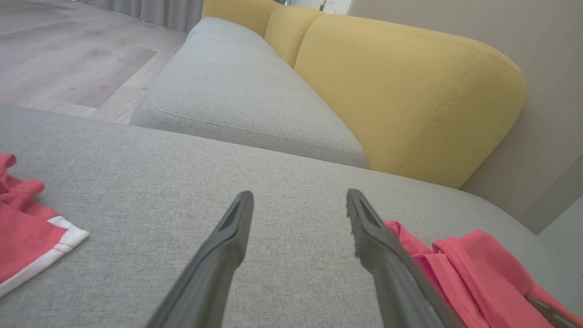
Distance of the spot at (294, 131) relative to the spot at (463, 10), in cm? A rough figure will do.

83 centimetres

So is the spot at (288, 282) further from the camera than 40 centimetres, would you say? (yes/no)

no

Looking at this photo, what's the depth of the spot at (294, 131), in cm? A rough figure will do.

55 centimetres

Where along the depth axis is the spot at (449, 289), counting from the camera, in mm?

186 millimetres

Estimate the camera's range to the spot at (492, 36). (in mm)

729 millimetres

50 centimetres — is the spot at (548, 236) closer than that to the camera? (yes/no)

no

